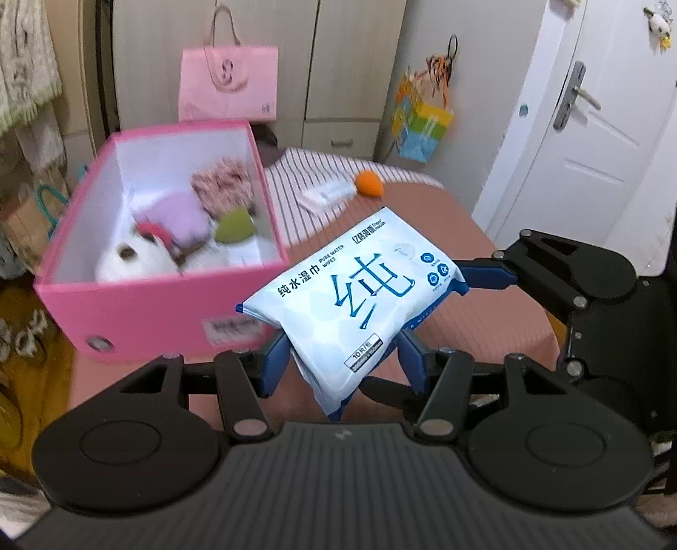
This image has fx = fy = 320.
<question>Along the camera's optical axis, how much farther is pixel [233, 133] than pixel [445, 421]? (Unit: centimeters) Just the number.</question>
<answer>32.7</answer>
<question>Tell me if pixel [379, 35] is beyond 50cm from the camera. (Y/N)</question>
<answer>Y</answer>
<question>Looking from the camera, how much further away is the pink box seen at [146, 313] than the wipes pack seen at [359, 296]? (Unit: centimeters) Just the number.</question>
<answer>3.4</answer>
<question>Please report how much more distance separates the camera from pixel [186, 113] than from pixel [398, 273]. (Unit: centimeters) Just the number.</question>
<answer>60.3</answer>
